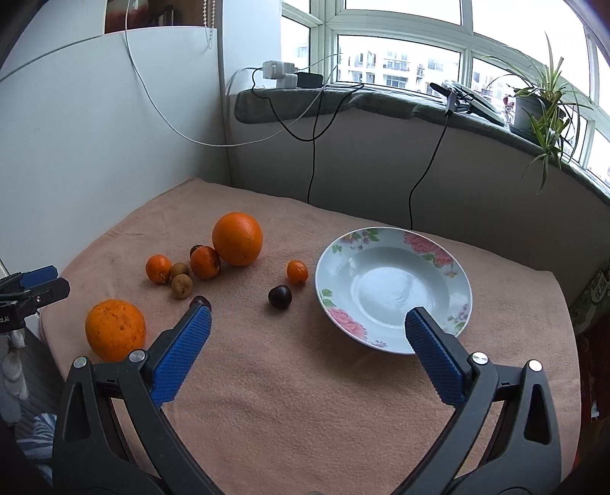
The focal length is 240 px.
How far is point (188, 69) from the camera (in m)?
0.38
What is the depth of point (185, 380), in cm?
16.8
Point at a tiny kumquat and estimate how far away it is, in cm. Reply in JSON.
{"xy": [297, 271], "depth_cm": 26.3}
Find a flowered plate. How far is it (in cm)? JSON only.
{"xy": [392, 289], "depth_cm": 25.7}
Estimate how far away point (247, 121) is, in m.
0.51
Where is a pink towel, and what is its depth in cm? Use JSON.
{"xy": [305, 399], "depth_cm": 16.3}
